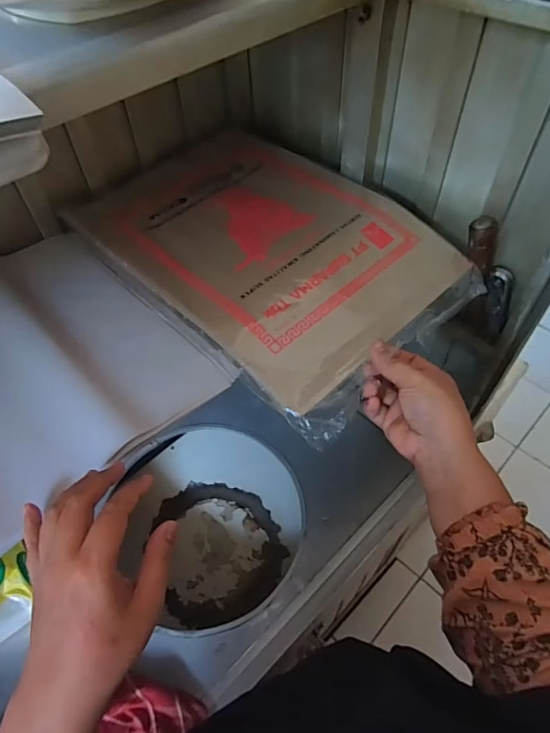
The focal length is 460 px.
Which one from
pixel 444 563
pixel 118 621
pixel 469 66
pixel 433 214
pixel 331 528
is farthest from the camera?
pixel 331 528

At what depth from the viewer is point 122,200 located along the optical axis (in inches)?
23.26

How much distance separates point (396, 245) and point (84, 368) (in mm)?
353

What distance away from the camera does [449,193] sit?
0.53 m

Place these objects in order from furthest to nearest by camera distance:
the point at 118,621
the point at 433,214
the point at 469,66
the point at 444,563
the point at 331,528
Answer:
1. the point at 331,528
2. the point at 433,214
3. the point at 469,66
4. the point at 444,563
5. the point at 118,621

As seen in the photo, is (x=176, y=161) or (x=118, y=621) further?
(x=176, y=161)

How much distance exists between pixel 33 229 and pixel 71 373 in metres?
0.24

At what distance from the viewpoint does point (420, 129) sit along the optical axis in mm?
507

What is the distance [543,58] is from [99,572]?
0.52 metres

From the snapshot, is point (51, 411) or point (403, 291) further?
point (403, 291)

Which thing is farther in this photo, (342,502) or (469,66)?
(342,502)

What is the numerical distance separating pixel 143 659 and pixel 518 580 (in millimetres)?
544

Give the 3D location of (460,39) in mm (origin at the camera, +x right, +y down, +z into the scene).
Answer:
(169, -298, 426)

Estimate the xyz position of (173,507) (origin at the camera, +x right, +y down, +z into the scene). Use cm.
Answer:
(-21.3, 29.7, 94.3)

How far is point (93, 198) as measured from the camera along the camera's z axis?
588 mm

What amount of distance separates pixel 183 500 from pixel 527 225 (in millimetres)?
784

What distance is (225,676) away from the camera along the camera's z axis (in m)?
0.63

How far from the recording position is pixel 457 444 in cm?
36.9

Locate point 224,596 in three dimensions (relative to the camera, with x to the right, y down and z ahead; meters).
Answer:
(-0.095, 0.432, 0.844)

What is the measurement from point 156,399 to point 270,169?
36.2cm

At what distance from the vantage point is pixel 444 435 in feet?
1.23

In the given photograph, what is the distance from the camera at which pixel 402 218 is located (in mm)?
536

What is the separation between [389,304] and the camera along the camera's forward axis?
0.47m
